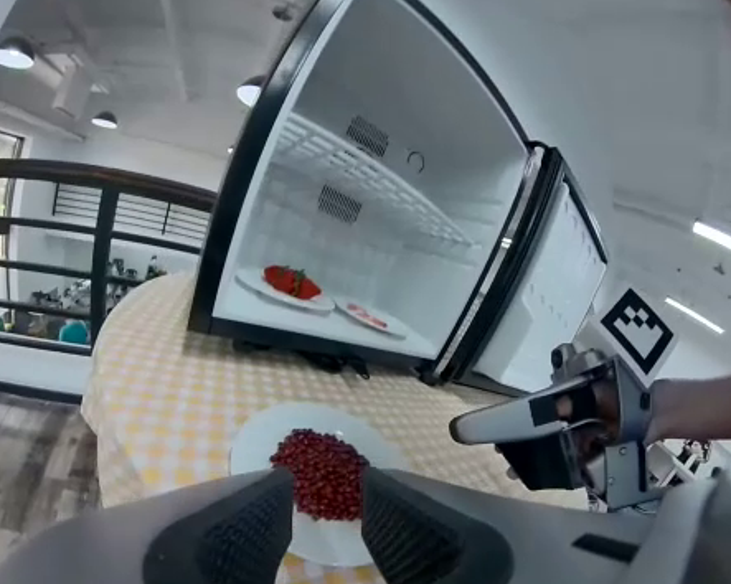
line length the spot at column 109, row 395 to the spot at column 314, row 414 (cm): 18.7
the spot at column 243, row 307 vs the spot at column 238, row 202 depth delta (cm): 5.0
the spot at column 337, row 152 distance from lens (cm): 29.7
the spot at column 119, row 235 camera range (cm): 69.2
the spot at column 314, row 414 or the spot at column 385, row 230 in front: spot at column 314, row 414
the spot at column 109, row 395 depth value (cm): 12.7
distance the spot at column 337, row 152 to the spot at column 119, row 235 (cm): 96.9
